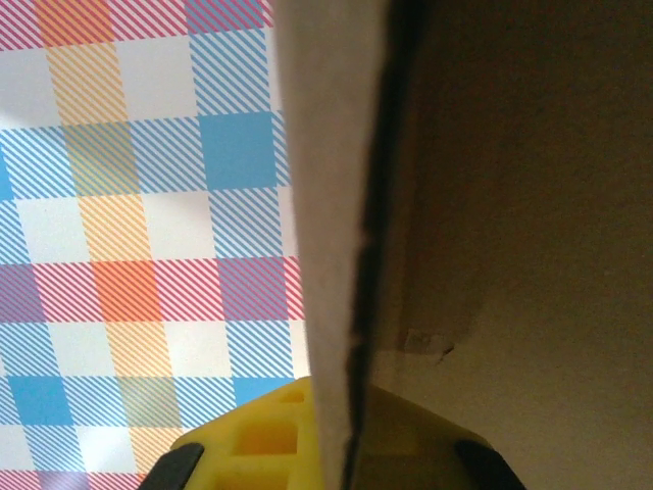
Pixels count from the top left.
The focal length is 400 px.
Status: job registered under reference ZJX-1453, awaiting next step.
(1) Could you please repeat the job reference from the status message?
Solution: The job reference is ZJX-1453.
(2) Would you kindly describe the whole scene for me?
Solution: A checked surface in blue, red, orange, purple and white fills the left side, while brown cardboard with a shadowed inner area takes up the right. A yellow gripper with dark tips reaches in from the bottom edge, partly on either side of the cardboard's edge.
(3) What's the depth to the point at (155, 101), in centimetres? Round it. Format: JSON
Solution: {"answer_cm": 47}
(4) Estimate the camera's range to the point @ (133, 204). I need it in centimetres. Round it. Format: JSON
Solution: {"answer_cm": 51}
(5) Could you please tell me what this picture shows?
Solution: It shows a close view of a brown cardboard edge and panel beside a colourful checked surface, with a yellow gripper at the bottom.
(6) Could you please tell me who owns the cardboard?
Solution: I'm sorry, but the photo can't tell me who owns it.
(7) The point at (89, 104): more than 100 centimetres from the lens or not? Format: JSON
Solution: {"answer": false}
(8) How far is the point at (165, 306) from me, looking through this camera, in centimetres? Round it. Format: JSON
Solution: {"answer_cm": 54}
